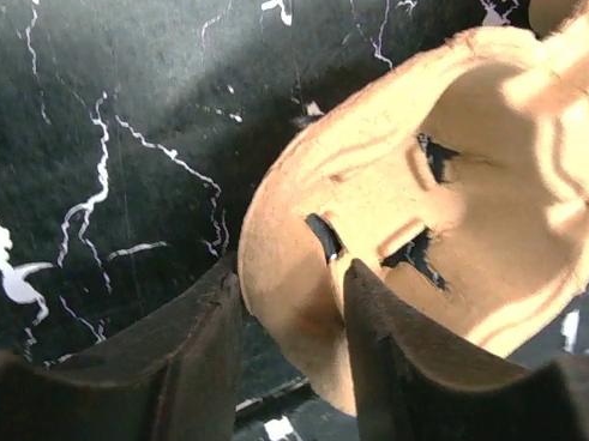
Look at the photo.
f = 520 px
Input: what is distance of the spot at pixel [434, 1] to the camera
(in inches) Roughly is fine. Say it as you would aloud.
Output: seven inches
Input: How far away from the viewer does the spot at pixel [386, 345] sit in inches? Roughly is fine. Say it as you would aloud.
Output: three inches
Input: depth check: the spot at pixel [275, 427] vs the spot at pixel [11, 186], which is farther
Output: the spot at pixel [275, 427]
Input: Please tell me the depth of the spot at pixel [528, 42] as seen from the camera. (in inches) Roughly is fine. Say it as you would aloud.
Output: five inches
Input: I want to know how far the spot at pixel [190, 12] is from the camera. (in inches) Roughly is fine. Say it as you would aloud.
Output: five inches
